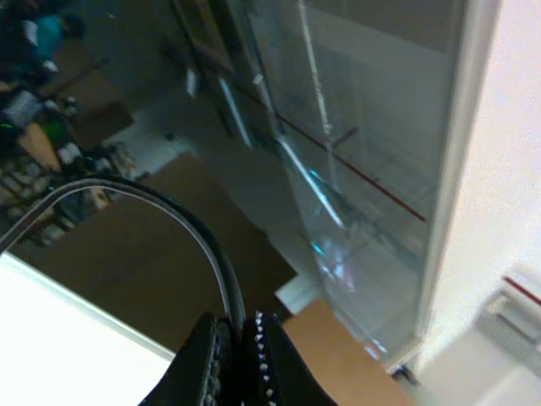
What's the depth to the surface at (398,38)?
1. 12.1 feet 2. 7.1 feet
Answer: 2
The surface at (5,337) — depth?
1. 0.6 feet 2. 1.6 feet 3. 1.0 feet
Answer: 2
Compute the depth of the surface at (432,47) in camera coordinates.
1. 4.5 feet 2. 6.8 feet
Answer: 2
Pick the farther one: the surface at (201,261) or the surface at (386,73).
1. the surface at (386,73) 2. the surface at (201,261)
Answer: 1
